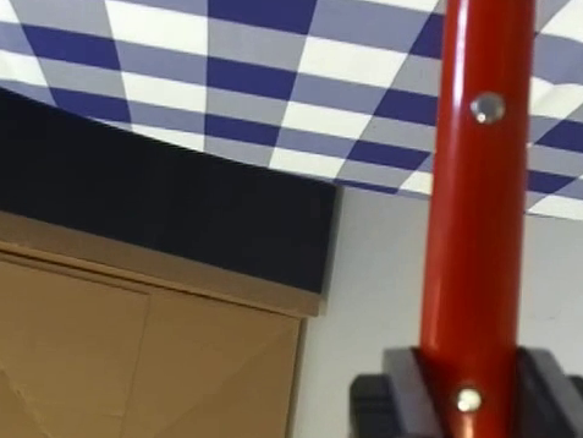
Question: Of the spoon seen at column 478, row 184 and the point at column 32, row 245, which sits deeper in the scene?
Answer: the point at column 32, row 245

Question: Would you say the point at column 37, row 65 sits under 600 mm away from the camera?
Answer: yes

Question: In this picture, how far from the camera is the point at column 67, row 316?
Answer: 1047 mm

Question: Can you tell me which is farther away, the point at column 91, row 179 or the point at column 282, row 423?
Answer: the point at column 282, row 423

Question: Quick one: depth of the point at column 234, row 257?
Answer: 1132 mm

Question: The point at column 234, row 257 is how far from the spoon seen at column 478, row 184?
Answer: 987 mm

